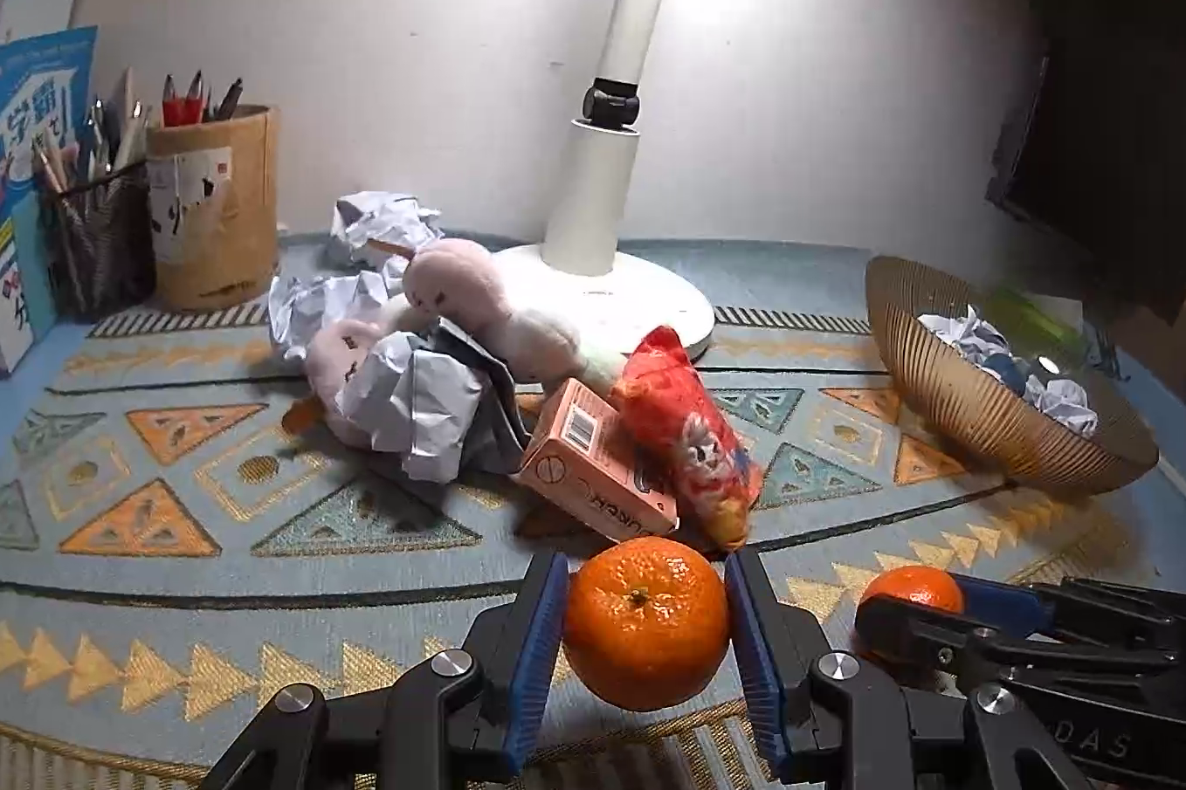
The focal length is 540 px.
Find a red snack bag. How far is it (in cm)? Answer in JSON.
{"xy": [659, 399], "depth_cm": 17.9}
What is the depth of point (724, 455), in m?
0.194
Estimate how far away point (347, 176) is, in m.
0.312
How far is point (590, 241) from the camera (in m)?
0.333
